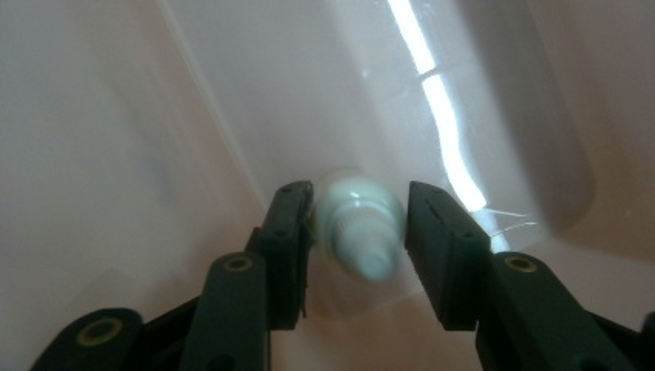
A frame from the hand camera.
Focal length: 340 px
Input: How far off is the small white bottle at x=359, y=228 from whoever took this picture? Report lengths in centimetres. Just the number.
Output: 8.1
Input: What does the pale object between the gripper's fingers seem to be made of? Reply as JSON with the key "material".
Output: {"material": "plastic"}
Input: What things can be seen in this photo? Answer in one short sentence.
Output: A dark two-fingered gripper, a small pale rounded object with a narrower tip, and a smooth, pale, shiny surface.
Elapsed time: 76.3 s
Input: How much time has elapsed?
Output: 76.3 s
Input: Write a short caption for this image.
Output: Gripper holding a small pale object
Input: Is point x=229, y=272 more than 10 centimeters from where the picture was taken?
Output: nope
